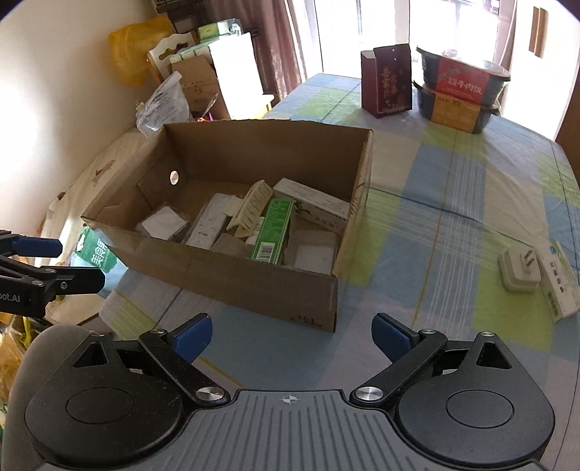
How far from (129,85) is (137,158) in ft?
4.139

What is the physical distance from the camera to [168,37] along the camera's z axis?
39.70 inches

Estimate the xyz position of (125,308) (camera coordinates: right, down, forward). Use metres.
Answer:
(-0.239, 0.083, 0.340)

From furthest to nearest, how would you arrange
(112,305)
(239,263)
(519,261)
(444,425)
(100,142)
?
(100,142)
(112,305)
(519,261)
(239,263)
(444,425)

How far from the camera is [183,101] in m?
0.998

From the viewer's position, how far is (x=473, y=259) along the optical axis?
0.310 m

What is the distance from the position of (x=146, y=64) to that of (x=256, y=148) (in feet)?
4.152

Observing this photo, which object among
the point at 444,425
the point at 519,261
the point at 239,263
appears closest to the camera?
the point at 444,425

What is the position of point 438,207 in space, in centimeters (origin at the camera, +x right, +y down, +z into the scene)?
(22.9, -6.6, 36.6)

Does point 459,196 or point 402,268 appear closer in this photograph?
point 402,268

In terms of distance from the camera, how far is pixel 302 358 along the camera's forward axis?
0.278 metres

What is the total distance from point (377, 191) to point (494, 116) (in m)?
0.500

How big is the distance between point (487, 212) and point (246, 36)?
4.431 feet

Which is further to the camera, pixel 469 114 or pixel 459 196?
pixel 469 114

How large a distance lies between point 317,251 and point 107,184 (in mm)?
307

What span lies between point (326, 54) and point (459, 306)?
191.6 centimetres

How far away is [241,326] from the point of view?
1.009 ft

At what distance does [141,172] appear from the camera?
1.177 feet

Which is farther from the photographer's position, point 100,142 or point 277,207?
point 100,142

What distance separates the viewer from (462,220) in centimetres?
34.8

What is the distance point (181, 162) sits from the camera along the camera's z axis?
44.2cm

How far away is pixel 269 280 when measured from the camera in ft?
0.728

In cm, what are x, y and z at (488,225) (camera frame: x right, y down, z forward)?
(30.8, -4.0, 33.4)
